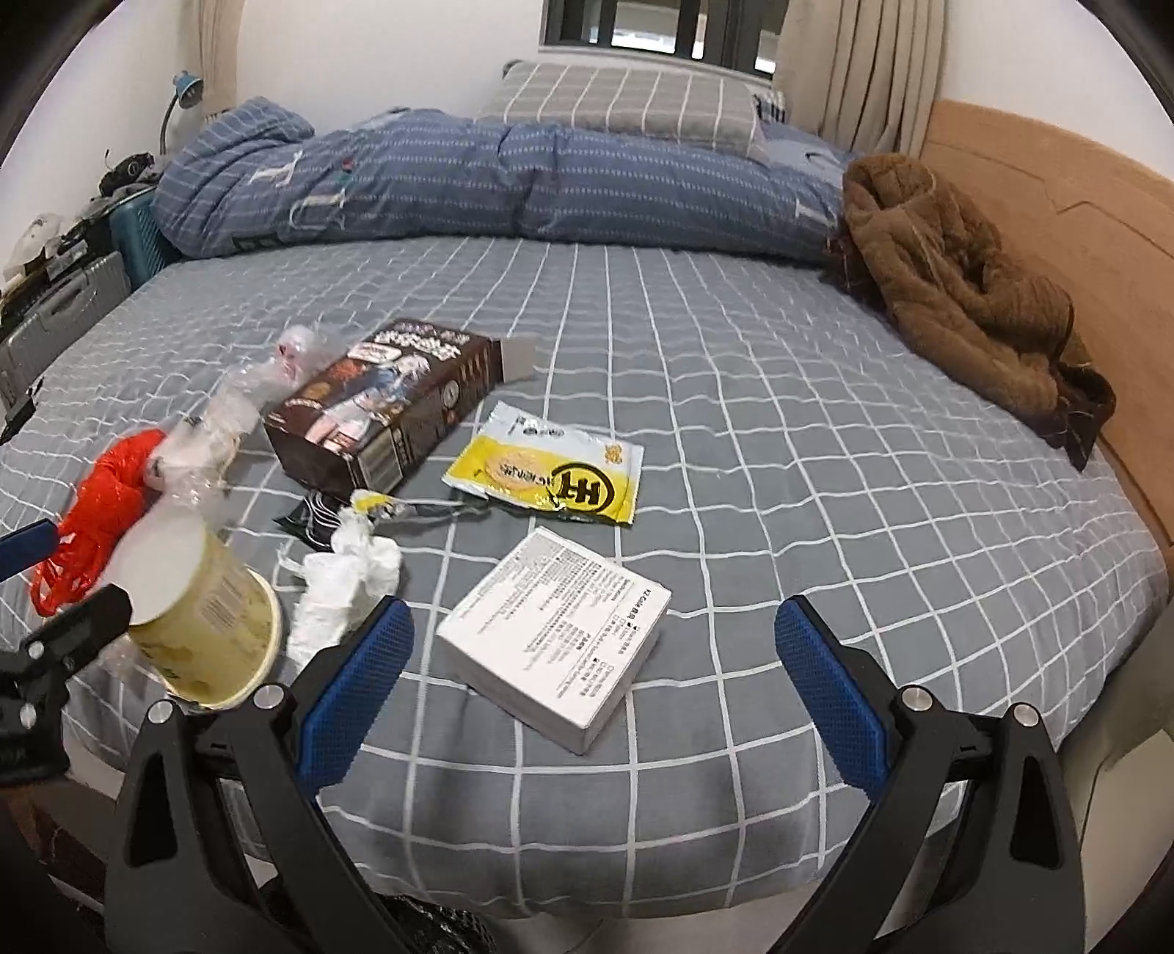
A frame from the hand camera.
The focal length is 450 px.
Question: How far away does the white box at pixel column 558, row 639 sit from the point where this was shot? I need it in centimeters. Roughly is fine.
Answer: 16 cm

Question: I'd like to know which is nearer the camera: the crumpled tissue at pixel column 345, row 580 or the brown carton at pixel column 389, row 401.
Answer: the crumpled tissue

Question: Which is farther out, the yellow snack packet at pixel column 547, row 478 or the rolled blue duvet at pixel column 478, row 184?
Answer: the rolled blue duvet

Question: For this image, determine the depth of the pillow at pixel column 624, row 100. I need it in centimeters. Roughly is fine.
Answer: 69 cm

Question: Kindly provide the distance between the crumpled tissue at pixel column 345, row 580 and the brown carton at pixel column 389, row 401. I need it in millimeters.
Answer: 117 mm

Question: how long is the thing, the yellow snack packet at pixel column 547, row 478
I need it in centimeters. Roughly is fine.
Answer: 11 cm

